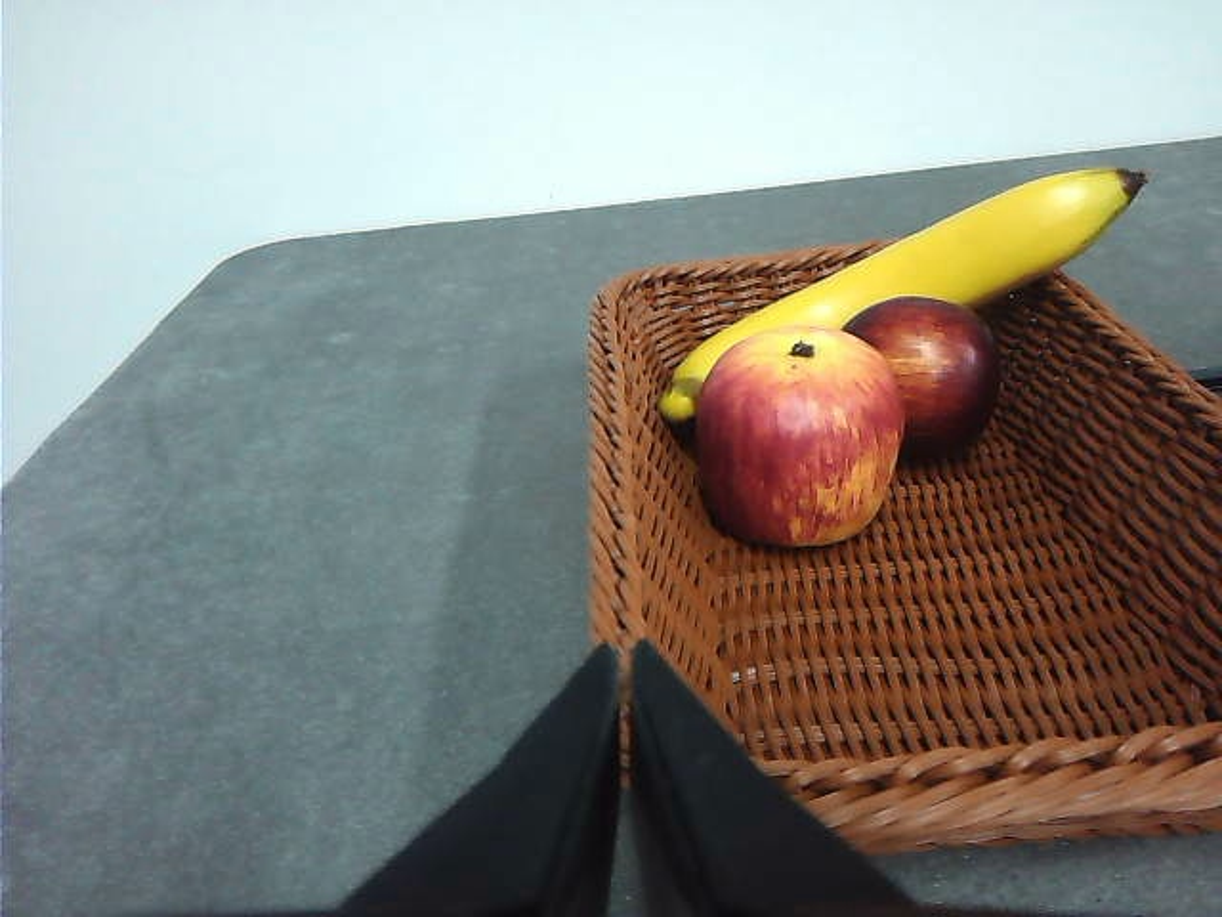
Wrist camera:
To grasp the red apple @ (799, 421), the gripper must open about 0.07 meters.
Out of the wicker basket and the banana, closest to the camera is the wicker basket.
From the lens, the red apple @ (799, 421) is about 0.27 meters away.
